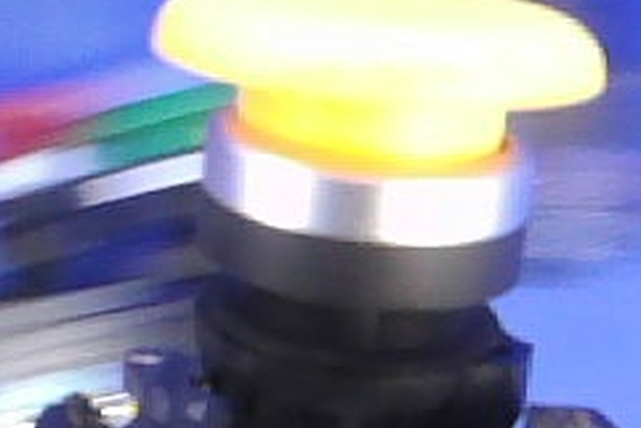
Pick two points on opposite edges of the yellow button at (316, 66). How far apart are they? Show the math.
Physical span ≈ 4.0 cm
Edges: (158, 49), (591, 97)
Apparent span = √((591 - 158)² + (97 - 49)²) = 436 px
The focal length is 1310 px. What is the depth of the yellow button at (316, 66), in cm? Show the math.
Distance = focal length × physical span / apparent span = 1310 × 4.0 / 436 = 12.0 cm
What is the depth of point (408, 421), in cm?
11.2
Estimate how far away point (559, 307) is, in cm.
26.8
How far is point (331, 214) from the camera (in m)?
0.110
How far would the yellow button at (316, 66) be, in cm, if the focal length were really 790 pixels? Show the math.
Distance = focal length × physical span / apparent span = 790 × 4.0 / 436 = 7.2 cm
